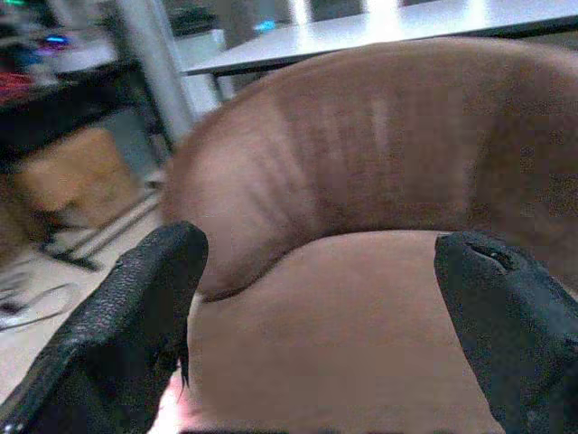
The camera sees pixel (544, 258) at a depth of 59.4 centimetres.
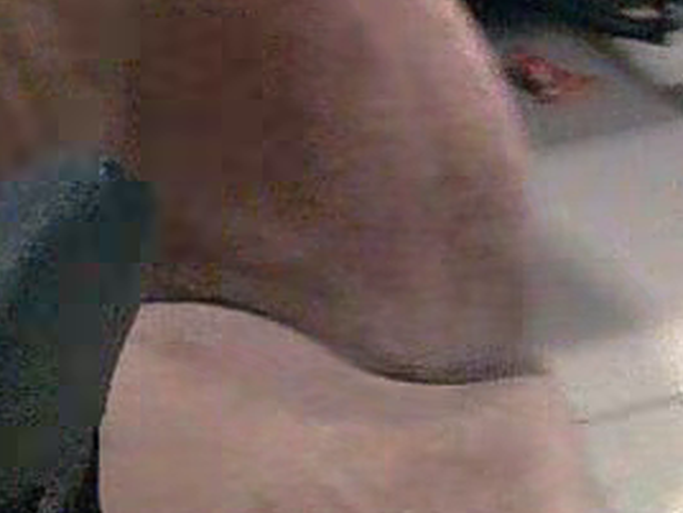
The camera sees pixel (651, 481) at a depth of 101.1 centimetres.
